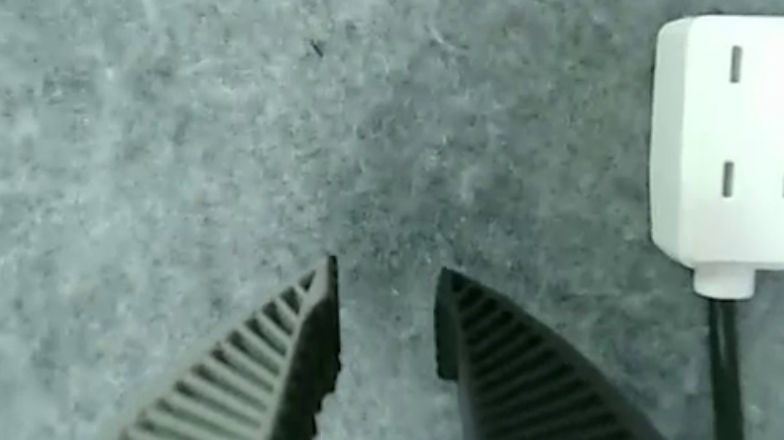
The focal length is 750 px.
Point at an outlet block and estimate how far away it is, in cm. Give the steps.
Location: (746, 141)
Endpoints: (735, 267), (749, 15)
Size in the image = sqrt((749 - 735)**2 + (267 - 15)**2) = 252 px
True size ~ 4.4 cm
Depth = focal length * true size / size in the image = 750 * 4.4 / 252 = 13.1 cm
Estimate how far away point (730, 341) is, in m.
0.145
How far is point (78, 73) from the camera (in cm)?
14.5
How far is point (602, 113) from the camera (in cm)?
15.0
